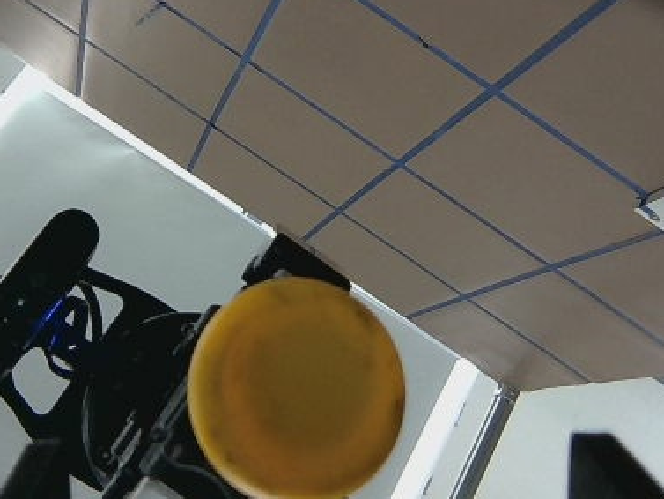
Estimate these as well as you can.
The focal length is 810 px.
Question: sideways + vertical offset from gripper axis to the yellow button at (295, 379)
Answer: 0.2 cm to the left; 0.4 cm up.

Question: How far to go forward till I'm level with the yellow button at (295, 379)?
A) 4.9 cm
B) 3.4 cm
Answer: B

